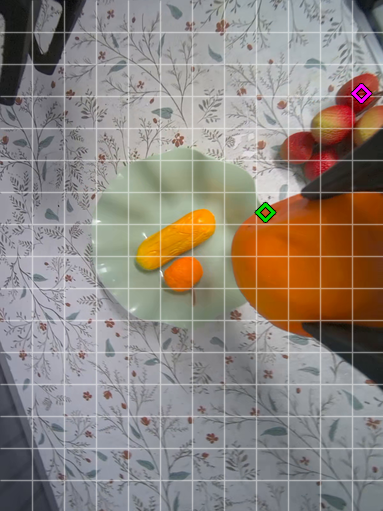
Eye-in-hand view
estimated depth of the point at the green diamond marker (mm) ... 109
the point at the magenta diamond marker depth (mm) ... 234
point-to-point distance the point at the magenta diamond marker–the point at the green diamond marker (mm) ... 238
